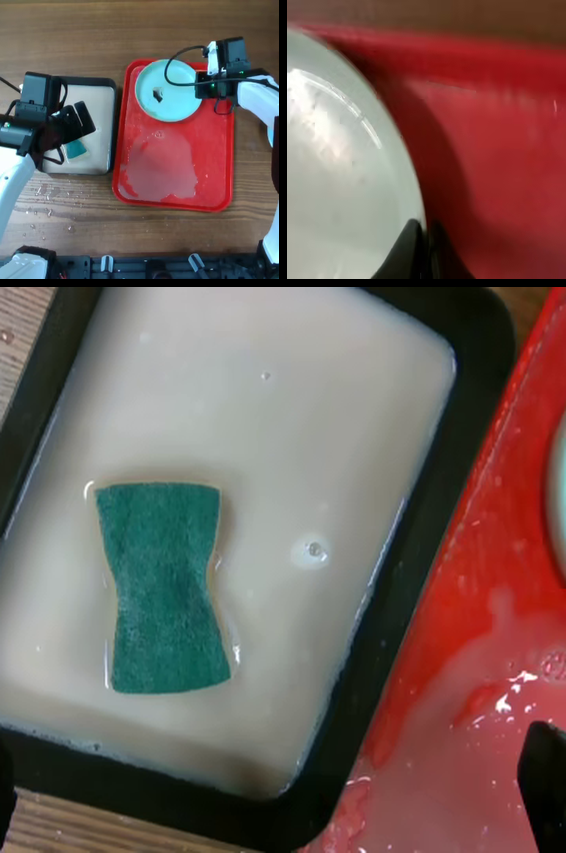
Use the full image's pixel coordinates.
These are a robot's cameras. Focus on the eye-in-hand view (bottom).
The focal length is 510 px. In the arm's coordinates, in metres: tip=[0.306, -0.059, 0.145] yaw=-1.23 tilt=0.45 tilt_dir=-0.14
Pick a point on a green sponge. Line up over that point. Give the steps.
Green sponge: at (165, 586)
Spot straight below the gripper: (195, 627)
Error right in the picture ≈ -0.013 m
Error up in the picture ≈ 0.020 m
Picture right, in the arm's axes = (cos(yaw), sin(yaw)) = (cos(-1.23), sin(-1.23)) = (0.334, -0.942)
Picture up, in the arm's axes = (-sin(yaw), cos(yaw)) = (0.942, 0.334)
Move = error right × picture right + error up × picture up = -0.013 × (0.334, -0.942) + 0.020 × (0.942, 0.334) = (0.014, 0.019) m
Target = tip + move = (0.306, -0.059) + (0.014, 0.019) = (0.320, -0.040) m
Distance to move = √(0.014² + 0.019²) = 0.024 m
Lined up before the move (within 0.02 m)? 0.024 ≥ 0.02, so no
